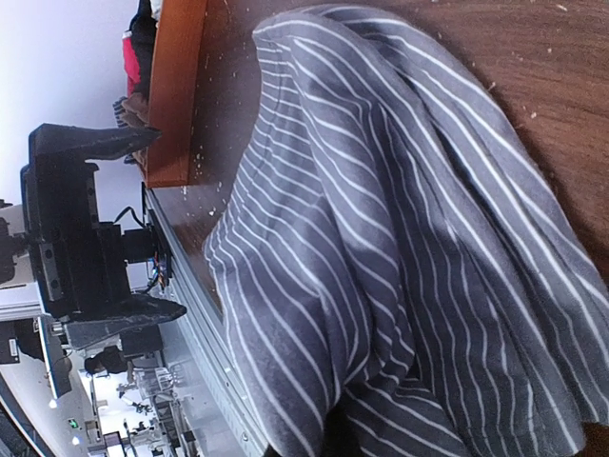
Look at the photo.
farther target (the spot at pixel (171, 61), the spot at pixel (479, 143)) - the spot at pixel (171, 61)
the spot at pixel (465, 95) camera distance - 3.1 in
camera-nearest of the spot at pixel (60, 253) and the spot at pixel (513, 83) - the spot at pixel (513, 83)
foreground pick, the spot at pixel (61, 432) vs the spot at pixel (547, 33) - the spot at pixel (547, 33)
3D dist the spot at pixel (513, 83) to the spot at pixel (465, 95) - 0.6 in
